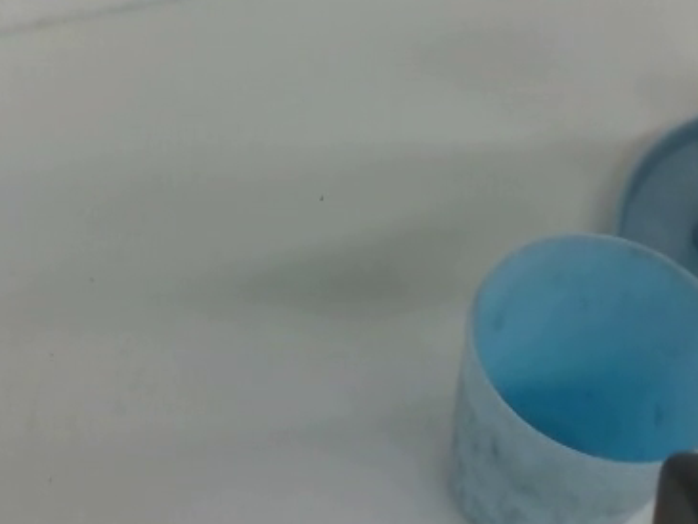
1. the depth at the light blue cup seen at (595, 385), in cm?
The light blue cup seen at (595, 385) sits about 38.6 centimetres away.
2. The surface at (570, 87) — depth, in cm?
Depth: 55.4 centimetres.
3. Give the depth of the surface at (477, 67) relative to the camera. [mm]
557 millimetres from the camera.
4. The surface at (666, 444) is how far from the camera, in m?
Looks like 0.359 metres.
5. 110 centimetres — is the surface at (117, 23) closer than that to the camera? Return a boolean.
true
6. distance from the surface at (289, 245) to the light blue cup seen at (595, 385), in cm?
About 14.6 centimetres.
